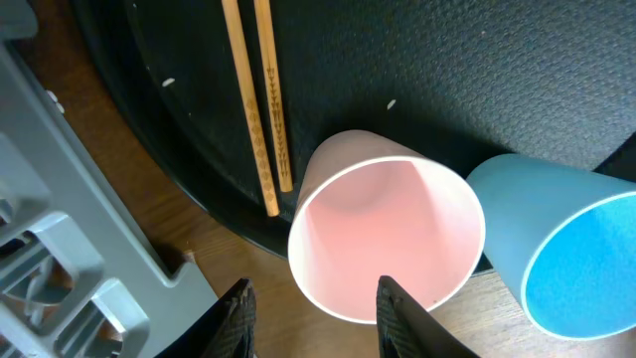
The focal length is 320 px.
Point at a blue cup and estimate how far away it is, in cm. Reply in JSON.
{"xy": [559, 209], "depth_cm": 13.0}
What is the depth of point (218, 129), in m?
0.188
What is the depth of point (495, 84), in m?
0.187
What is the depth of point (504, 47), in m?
0.180
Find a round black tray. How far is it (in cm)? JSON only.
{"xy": [507, 74], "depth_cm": 18.5}
